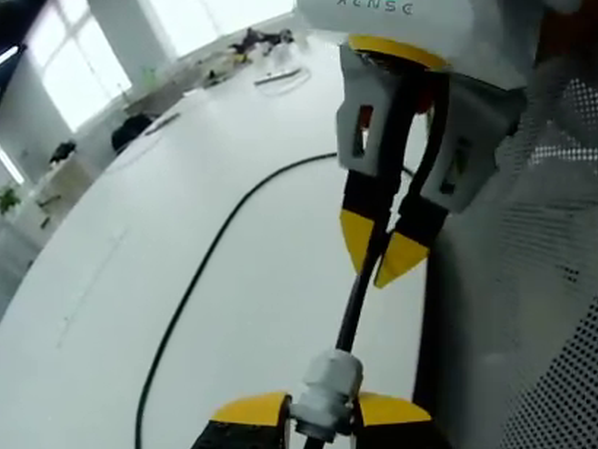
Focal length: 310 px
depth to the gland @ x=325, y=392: 3.5 inches
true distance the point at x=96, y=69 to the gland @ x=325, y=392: 147.1 inches
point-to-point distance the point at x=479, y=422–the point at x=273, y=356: 7.3 inches
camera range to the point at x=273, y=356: 10.4 inches
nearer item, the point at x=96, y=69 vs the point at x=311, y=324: the point at x=311, y=324
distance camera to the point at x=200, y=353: 11.6 inches
